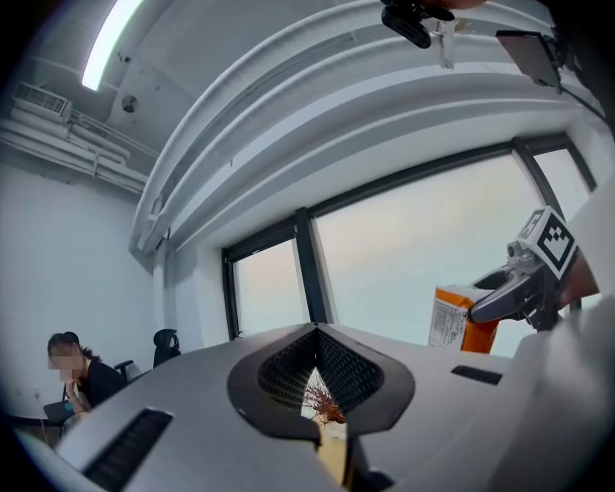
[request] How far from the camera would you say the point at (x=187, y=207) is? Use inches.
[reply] ~42.3 inches
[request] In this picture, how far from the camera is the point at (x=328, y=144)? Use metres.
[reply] ~0.716 metres
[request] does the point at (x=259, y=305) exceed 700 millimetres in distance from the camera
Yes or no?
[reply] Yes
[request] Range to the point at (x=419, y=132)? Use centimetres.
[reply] ~49.1 centimetres
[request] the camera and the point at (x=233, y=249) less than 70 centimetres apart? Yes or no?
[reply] No
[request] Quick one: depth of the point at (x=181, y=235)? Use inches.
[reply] ~54.4 inches
